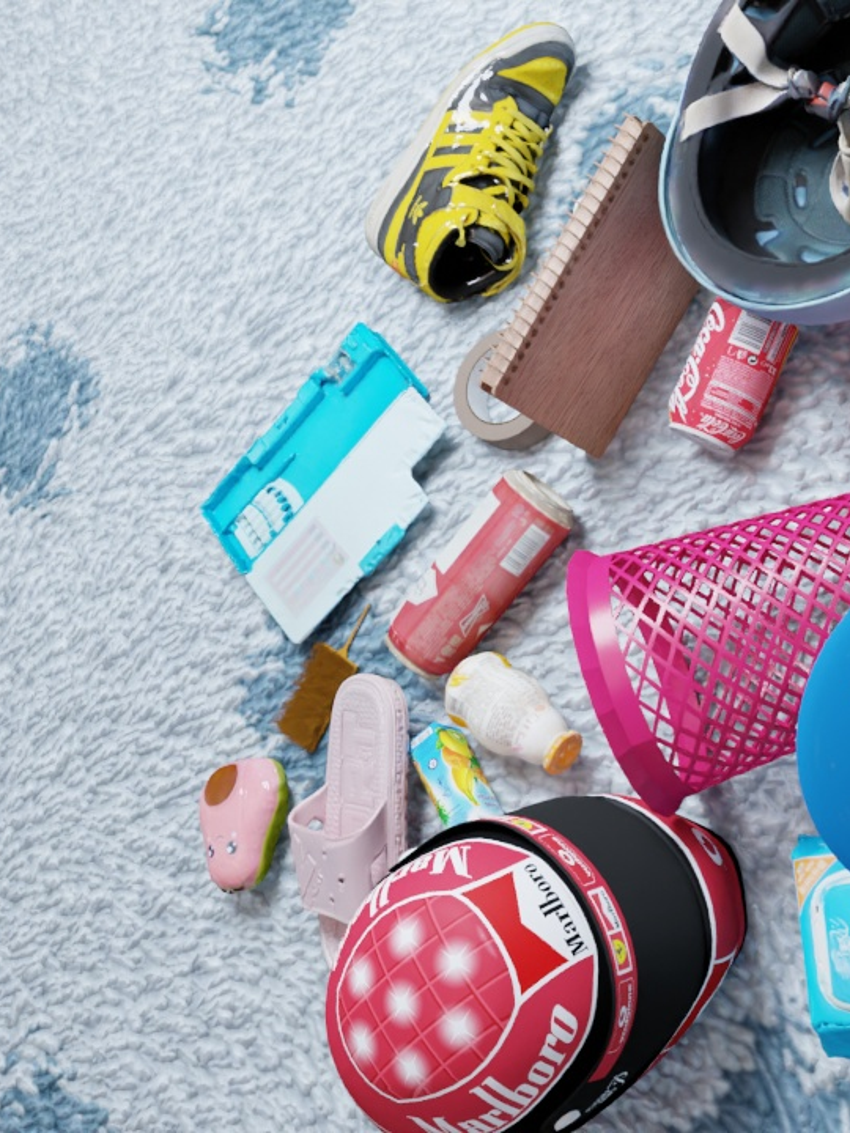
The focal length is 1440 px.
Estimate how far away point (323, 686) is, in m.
1.19
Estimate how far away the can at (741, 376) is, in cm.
102.8
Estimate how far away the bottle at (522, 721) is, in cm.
106.3
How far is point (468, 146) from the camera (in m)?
1.12
